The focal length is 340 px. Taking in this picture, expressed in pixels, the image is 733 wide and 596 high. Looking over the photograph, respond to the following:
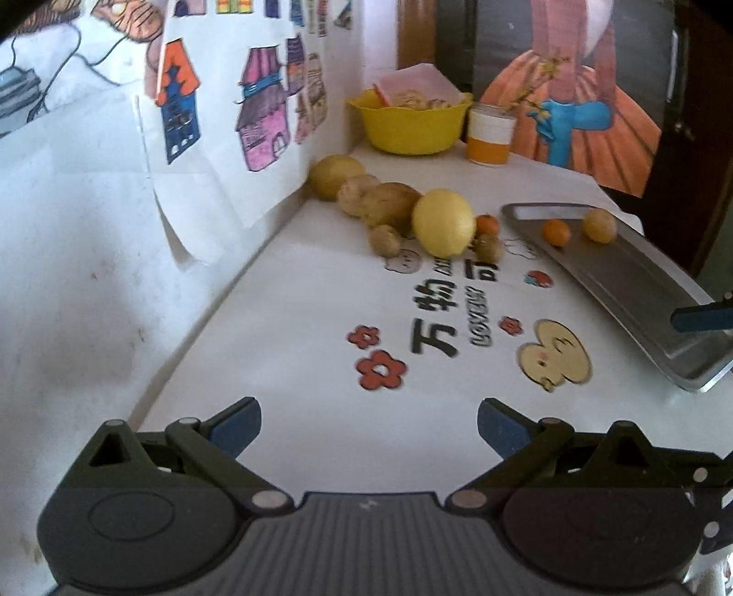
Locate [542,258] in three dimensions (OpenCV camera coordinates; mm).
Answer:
(175, -60, 307)

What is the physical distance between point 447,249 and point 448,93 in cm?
40.6

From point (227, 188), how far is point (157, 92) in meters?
0.097

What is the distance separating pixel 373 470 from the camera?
15.9 cm

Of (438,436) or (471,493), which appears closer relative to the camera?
(471,493)

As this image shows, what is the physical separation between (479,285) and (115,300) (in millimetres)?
262

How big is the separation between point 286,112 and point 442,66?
666 millimetres

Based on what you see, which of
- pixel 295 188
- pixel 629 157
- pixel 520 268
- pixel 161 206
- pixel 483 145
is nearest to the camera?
pixel 161 206

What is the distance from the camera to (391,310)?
248 millimetres

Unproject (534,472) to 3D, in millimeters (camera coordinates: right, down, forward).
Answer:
(39, 37, 68)

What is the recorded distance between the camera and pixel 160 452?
0.077 meters

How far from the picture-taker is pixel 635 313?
0.804ft

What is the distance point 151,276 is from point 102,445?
136 millimetres

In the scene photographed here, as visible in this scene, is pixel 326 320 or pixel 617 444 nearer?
pixel 617 444

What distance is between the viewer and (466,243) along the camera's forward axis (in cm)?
28.0

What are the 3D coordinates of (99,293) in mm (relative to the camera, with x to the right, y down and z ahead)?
(-140, -12, 135)

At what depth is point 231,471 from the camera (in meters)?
0.069

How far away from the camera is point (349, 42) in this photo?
438mm

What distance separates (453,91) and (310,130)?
328 mm

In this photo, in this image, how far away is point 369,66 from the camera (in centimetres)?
55.2

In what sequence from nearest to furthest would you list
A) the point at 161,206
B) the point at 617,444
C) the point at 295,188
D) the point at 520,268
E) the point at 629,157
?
the point at 617,444 → the point at 161,206 → the point at 520,268 → the point at 295,188 → the point at 629,157

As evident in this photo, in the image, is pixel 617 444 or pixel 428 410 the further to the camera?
pixel 428 410

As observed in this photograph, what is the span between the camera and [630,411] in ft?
0.576
